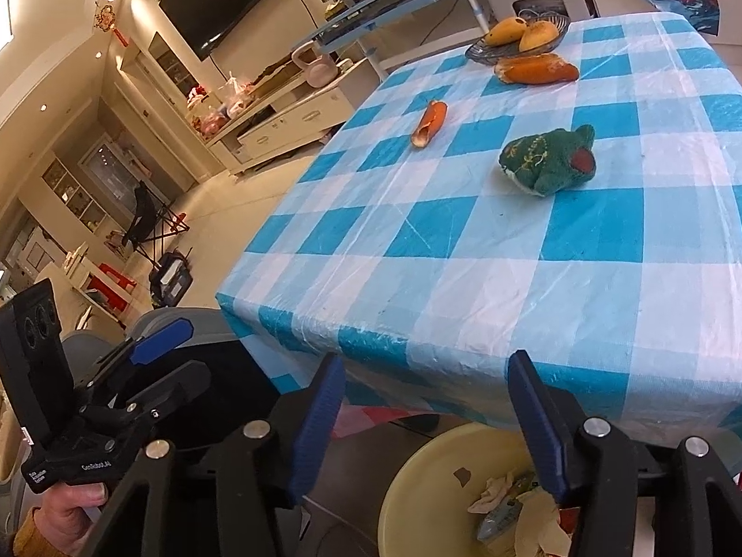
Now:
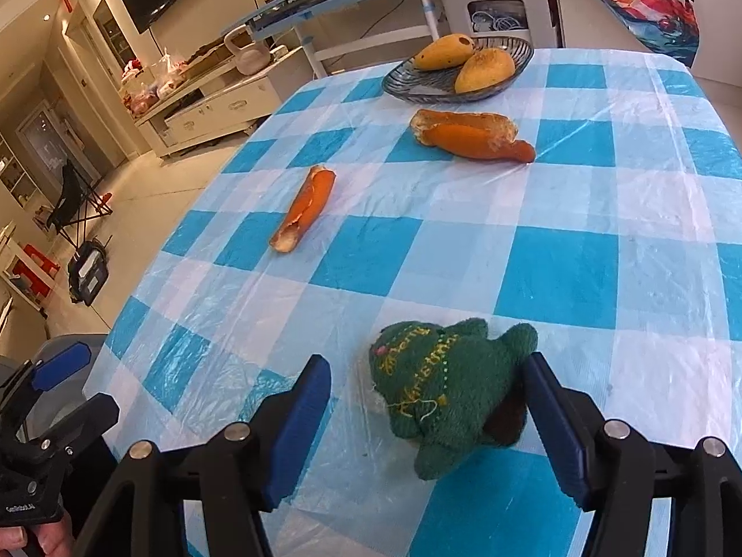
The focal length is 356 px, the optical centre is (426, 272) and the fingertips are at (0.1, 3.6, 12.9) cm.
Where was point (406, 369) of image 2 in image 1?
[523, 150]
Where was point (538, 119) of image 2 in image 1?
[579, 60]
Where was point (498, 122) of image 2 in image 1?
[553, 58]
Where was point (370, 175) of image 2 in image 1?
[472, 104]
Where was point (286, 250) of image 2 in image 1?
[421, 146]
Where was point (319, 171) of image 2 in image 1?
[436, 102]
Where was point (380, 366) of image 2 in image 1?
[507, 156]
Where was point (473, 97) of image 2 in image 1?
[534, 52]
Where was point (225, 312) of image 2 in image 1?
[376, 188]
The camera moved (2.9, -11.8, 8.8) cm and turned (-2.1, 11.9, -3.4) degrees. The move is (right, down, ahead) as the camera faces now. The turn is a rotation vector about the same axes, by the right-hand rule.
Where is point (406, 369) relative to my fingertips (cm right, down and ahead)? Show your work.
In image 1: (523, 150)
Lens distortion: small
With the camera's turn undone = (523, 150) rotated by (2.1, -11.9, 3.4) degrees = (455, 144)
Disparity in y = 144 - 369 = -225 px
Pixels from centre = 144 - 272 = -128 px
Depth = (focal length · move down - pixels from centre · move ahead) / disparity = (356 · (-11.8) - (-128) · 8.8) / (-225) = (-4200.8 - (-1126.4)) / (-225) = -3074.4 / (-225) = 13.7 cm
Right of the camera = (x - centre x) · depth / focal length = (406 - 426) · 13.7 / 356 = -0.8 cm
Down from the camera = (y - centre y) · depth / focal length = (369 - 272) · 13.7 / 356 = 3.7 cm
Offset = (right, down, depth) - fingertips = (-0.8, 3.7, 13.7) - (0.1, 3.6, 12.9) = (-0.9, 0.1, 0.8) cm
Between the fingers? maybe
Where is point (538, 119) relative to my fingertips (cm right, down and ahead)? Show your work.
In image 1: (579, 60)
Lens distortion: too large to triangulate
Estimated depth ≈ 24.3 cm
Right of the camera ≈ 8.5 cm
Down from the camera ≈ -11.6 cm
Offset = (right, down, depth) - fingertips = (8.5, -11.6, 24.3) - (0.1, 3.6, 12.9) = (8.4, -15.2, 11.4) cm
Between the fingers? no
